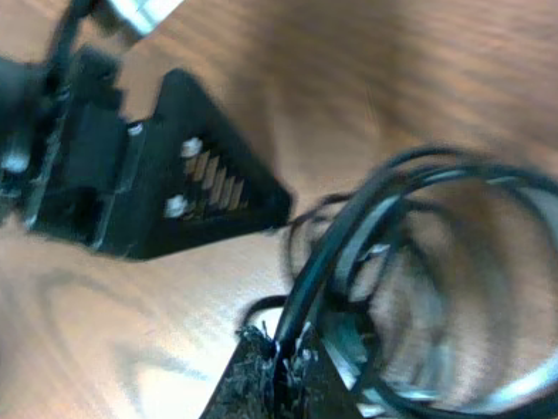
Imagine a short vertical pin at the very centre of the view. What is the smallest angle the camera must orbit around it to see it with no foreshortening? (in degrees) About 64 degrees.
